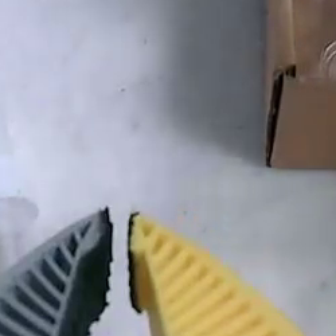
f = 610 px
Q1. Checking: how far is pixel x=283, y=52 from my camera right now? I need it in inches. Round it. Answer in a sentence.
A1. The distance from the camera to pixel x=283, y=52 is 6 in.

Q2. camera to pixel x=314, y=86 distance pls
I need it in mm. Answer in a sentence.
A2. Looking through the camera, pixel x=314, y=86 is about 152 mm away.

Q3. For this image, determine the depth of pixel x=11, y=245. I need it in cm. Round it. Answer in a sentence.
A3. Pixel x=11, y=245 has a depth from the camera of 18 cm.

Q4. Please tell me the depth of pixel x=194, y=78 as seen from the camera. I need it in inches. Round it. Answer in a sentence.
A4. From the lens, pixel x=194, y=78 is about 8 in away.

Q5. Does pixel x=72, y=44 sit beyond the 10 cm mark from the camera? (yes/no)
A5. yes

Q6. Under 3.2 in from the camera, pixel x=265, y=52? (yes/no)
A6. no

